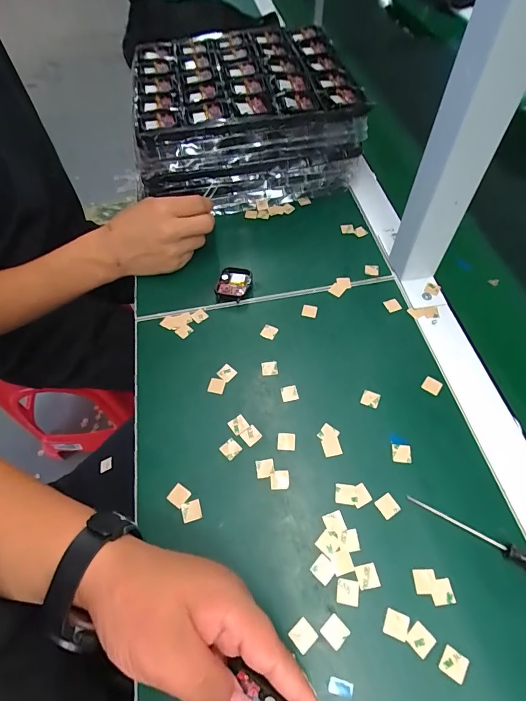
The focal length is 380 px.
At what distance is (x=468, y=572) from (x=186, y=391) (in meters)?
0.275

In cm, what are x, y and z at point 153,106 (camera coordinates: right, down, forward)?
(-13.7, -30.6, 47.6)

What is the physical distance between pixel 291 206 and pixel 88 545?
44.5 cm

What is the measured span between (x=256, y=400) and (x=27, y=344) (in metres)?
0.429

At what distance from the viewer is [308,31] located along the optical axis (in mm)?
552

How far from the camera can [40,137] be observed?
67.4 cm

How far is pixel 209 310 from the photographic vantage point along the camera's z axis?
0.427m

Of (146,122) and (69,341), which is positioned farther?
(69,341)

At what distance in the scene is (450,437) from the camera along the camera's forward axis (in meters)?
0.340

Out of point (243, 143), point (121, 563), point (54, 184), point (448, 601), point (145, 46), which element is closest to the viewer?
point (121, 563)

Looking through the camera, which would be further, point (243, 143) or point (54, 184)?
point (54, 184)

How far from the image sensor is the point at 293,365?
1.261 ft

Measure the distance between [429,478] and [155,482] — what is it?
0.231 m

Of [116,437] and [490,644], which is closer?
[490,644]

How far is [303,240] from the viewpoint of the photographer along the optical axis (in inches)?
19.44

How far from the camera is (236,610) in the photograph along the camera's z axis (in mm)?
223

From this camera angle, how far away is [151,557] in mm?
249

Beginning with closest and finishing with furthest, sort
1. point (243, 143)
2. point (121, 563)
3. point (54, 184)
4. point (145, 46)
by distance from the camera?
point (121, 563), point (243, 143), point (145, 46), point (54, 184)

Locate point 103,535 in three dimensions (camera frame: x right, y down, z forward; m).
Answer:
(-0.104, 0.120, 0.246)

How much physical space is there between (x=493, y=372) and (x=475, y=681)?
24.7 centimetres

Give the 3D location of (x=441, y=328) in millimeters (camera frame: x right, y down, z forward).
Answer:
(189, -23, 402)

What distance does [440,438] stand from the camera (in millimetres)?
339

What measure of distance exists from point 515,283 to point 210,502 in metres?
0.418
